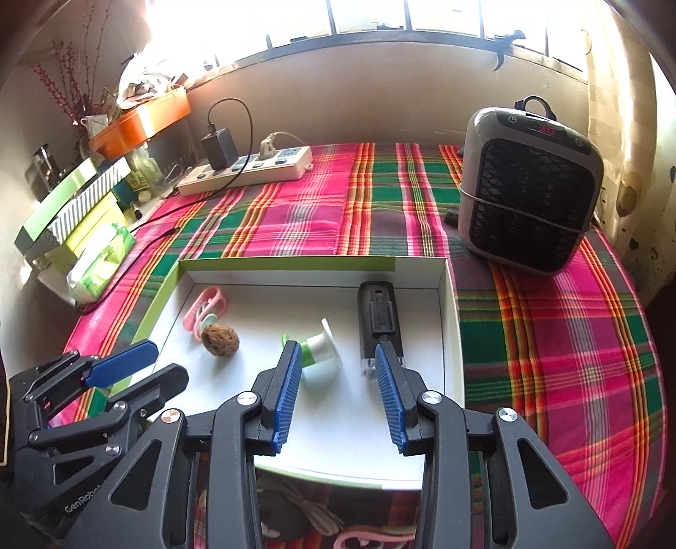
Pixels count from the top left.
Comparing the surface at x=214, y=173 with the surface at x=408, y=139, the object at greater depth is the surface at x=408, y=139.
The picture puts the surface at x=206, y=357 at a depth of 7 in.
The surface at x=281, y=393 lies at roughly 3 in from the camera.
As far as I can tell, the surface at x=436, y=304 is 7 in from the camera.
Measured from the camera, the closer of the surface at x=413, y=80 and the surface at x=407, y=219 is the surface at x=407, y=219.
distance from the surface at x=436, y=304 to the surface at x=206, y=357 is roughly 7 in
The vector from the surface at x=408, y=139 to the surface at x=413, y=80 has a length of 5 in.
